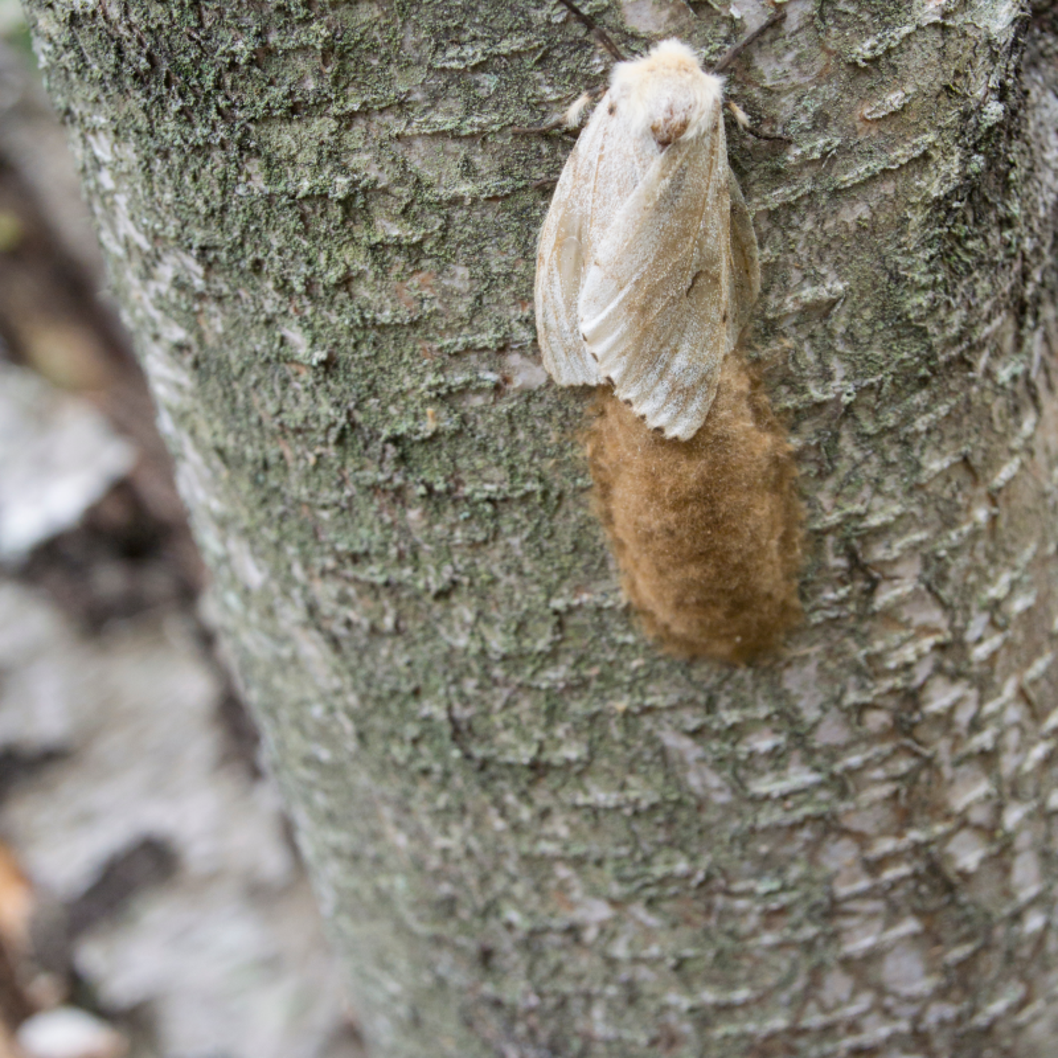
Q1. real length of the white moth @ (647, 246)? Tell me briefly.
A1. Best guess, 30 mm.

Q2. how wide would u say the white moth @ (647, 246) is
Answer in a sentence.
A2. It's about 17 mm across.

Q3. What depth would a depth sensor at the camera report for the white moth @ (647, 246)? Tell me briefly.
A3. About 104 mm.

